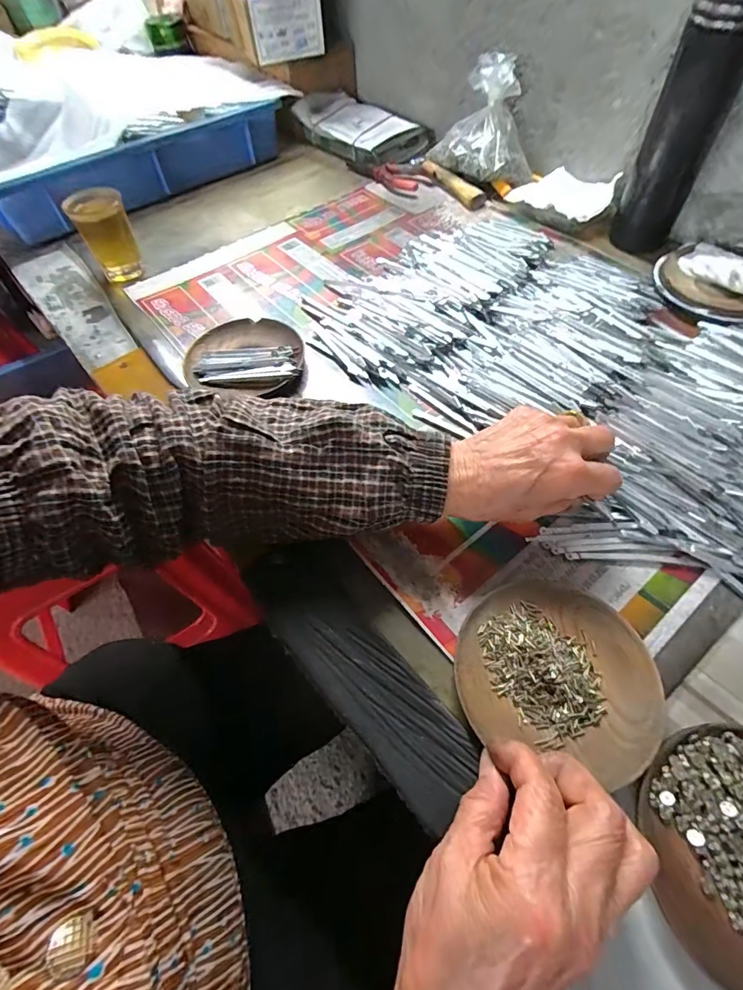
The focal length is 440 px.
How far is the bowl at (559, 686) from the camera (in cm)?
27.2
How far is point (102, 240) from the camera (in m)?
0.502
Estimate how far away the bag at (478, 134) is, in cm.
57.7
